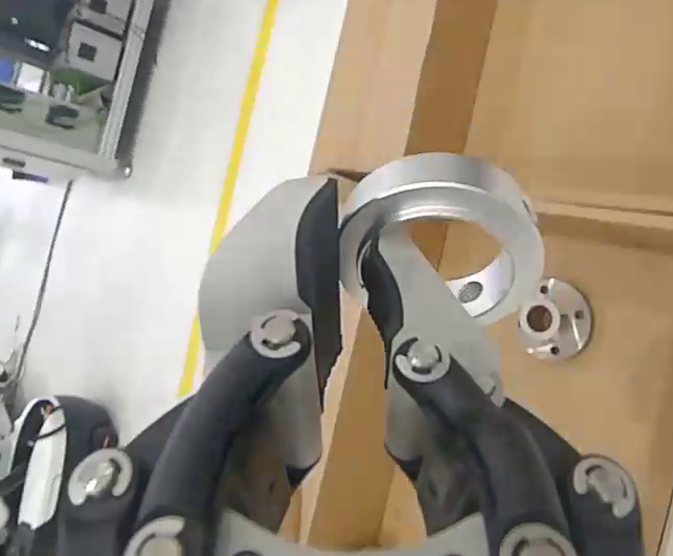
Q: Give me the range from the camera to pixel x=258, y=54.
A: About 2.07 m from the camera.
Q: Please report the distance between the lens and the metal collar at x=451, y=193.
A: I'd say 0.12 m.
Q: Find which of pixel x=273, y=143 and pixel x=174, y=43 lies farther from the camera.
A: Pixel x=174, y=43 is further away.
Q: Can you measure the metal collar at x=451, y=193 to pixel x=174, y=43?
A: ~3.08 m
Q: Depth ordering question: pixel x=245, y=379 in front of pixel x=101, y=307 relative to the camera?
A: Yes
